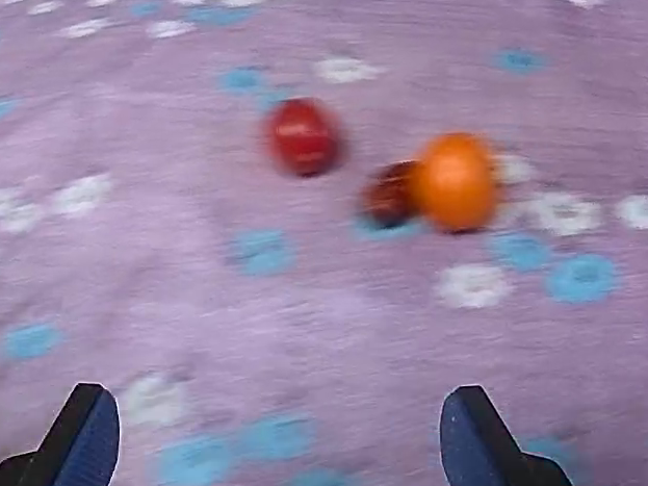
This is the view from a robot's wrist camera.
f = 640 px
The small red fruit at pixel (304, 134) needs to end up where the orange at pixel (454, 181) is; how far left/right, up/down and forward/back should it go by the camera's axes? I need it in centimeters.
right: 4.9, down: 2.0, back: 3.2

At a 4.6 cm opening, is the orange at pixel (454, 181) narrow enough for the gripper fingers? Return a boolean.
True

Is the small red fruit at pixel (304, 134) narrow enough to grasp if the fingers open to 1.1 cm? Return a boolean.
False

